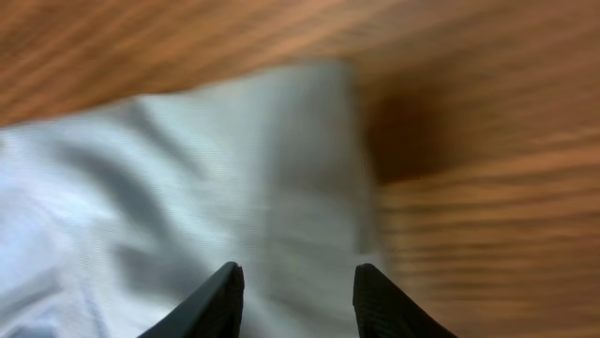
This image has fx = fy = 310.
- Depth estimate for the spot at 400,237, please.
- 12.4 cm
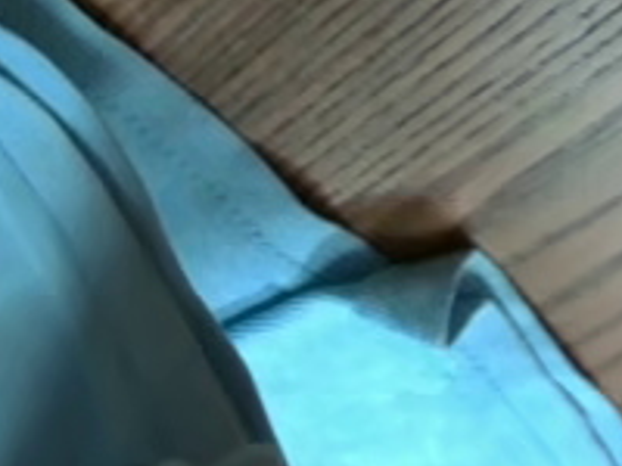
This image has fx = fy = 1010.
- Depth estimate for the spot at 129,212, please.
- 13.8 cm
